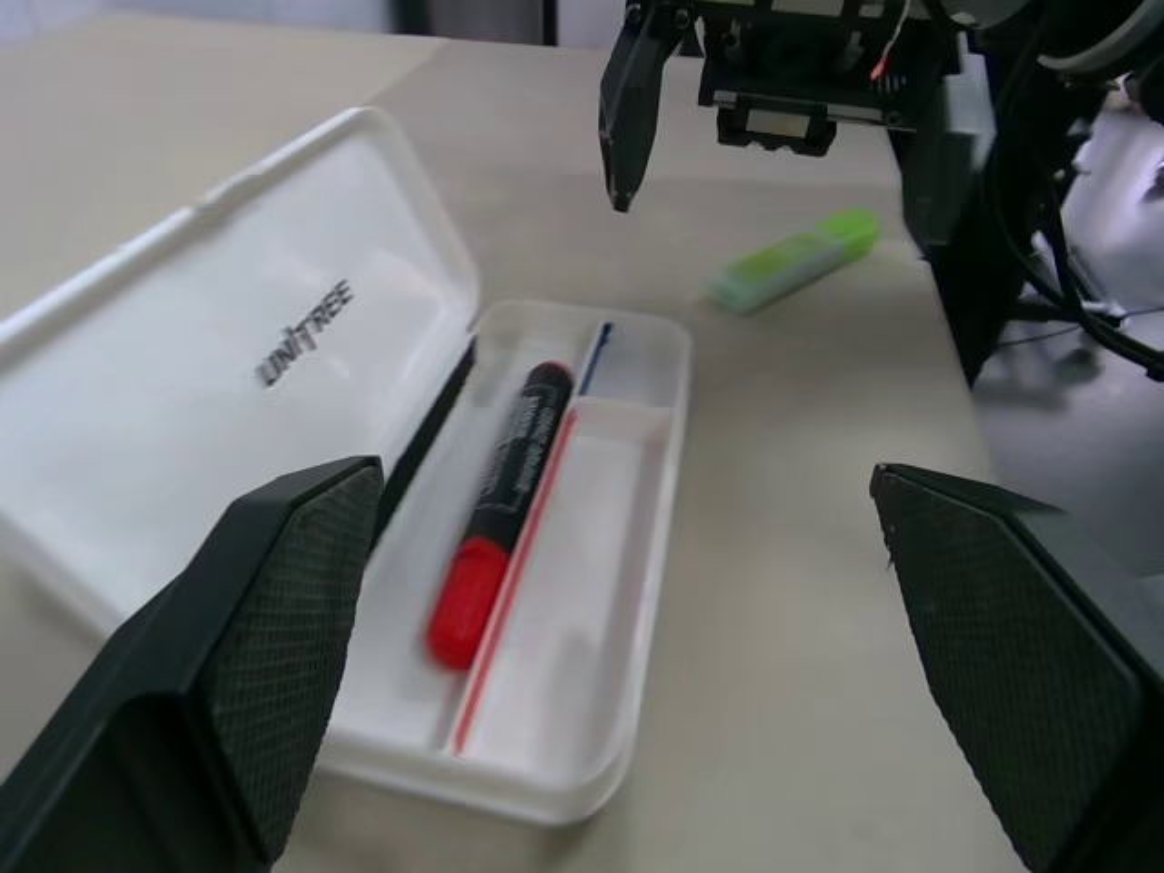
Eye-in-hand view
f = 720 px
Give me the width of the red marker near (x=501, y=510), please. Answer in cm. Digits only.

1.8

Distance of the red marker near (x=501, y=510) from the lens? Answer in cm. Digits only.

23.1

